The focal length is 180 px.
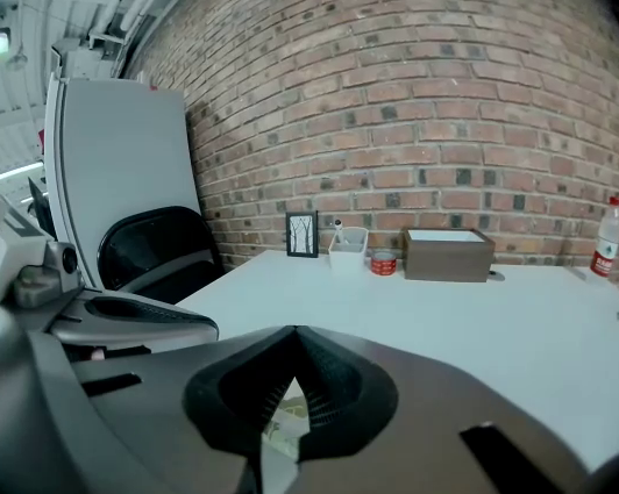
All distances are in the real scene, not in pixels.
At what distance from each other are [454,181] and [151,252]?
922 mm

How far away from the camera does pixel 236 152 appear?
59.3 cm

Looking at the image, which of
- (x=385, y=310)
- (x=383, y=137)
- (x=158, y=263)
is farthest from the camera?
(x=158, y=263)

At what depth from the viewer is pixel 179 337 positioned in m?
0.08

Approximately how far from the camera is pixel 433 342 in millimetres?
217

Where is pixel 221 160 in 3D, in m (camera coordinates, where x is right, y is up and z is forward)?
(-0.365, 0.361, 0.636)

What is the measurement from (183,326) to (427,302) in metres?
0.38

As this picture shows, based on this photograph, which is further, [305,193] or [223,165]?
[223,165]

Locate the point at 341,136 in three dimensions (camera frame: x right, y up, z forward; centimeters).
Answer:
(9.3, 31.0, 44.0)

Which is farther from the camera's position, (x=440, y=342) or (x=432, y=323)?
(x=432, y=323)

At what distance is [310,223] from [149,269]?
56.0cm

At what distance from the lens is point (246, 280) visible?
473mm

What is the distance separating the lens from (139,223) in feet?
1.37

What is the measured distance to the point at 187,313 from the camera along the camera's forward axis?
0.11 m

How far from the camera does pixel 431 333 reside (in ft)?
0.77

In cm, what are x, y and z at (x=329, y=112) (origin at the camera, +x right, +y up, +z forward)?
(6.2, 38.4, 42.4)

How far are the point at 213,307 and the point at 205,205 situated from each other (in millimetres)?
610

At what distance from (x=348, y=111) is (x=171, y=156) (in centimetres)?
66.8

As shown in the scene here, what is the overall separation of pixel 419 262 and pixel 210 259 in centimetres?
76.8

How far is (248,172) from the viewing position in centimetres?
60.4

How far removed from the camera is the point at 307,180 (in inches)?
20.81

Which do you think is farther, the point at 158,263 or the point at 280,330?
the point at 158,263

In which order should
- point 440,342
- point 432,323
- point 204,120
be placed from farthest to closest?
point 204,120, point 432,323, point 440,342
